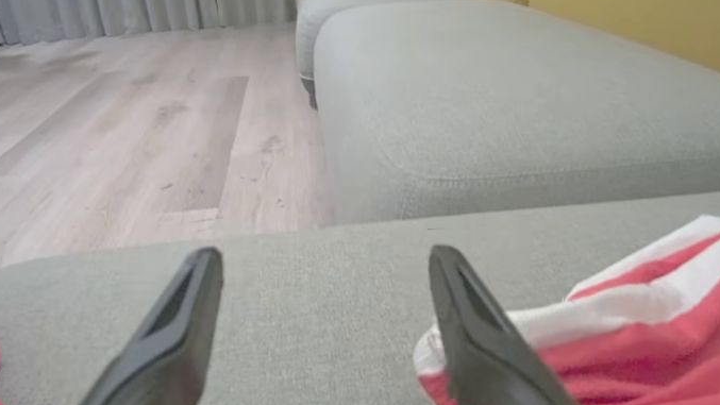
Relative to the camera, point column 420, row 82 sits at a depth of 74.7 centimeters.
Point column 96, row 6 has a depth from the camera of 328.6 centimeters.
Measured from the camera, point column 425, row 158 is 56.5 centimeters away.
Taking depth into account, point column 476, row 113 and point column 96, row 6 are 344.4 centimeters apart.
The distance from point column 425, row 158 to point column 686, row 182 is 26.7 centimeters.
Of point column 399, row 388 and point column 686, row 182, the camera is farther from point column 686, row 182.
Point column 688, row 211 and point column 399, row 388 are 26.8 centimeters apart.
